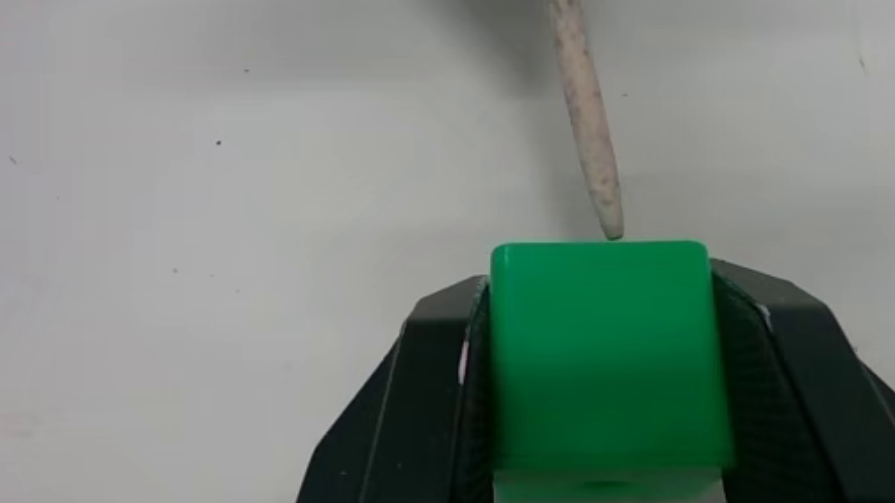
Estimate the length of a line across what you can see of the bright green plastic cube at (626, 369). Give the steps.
Actual size ≈ 2.6 cm
Edges: (493, 373), (721, 367)
Apparent size = sqrt((721 - 493)^2 + (373 - 367)^2) = 228 px
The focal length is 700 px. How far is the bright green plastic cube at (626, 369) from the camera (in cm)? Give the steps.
Depth = focal length * actual size / apparent size = 700 * 2.6 / 228 = 8.0 cm
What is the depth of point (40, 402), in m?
0.103
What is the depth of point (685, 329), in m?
0.081
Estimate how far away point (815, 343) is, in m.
0.070
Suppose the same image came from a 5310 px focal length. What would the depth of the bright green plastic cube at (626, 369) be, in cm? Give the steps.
Depth = focal length * actual size / apparent size = 5310 * 2.6 / 228 = 60.6 cm
